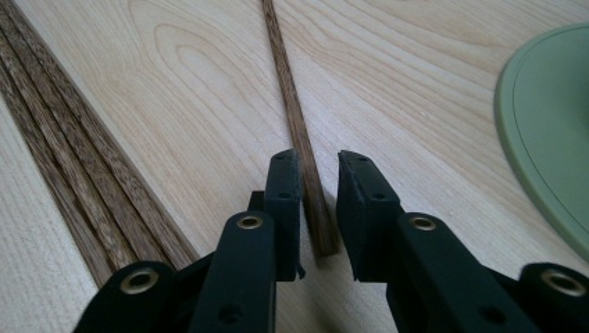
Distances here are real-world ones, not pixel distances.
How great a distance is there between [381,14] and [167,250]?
15.9 cm

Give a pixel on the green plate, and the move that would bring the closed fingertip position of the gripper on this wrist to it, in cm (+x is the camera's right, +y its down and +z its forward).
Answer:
(556, 125), offset (10.1, -2.4, 1.3)

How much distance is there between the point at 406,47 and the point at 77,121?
0.157 m

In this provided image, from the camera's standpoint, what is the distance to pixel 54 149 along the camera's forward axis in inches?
4.71

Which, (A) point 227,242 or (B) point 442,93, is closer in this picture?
(A) point 227,242

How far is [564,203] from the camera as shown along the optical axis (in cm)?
10.8

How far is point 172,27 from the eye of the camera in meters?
0.159

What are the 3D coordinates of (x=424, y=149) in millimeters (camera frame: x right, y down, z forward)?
(53, -7, 124)

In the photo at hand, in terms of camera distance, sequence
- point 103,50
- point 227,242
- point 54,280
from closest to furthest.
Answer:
point 227,242 < point 54,280 < point 103,50

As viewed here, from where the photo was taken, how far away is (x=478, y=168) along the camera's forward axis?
11.9cm

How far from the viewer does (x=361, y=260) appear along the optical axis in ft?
0.247

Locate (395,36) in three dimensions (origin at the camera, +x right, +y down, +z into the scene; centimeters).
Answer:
(5.3, -6.8, 15.8)

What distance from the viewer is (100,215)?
0.106m

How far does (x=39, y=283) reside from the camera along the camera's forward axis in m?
0.096

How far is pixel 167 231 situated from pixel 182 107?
0.185ft

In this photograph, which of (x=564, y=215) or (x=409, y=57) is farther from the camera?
(x=409, y=57)

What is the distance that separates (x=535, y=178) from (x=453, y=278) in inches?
3.51

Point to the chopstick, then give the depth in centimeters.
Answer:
(295, 118), 12.9 centimeters

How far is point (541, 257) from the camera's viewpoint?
4.03 inches
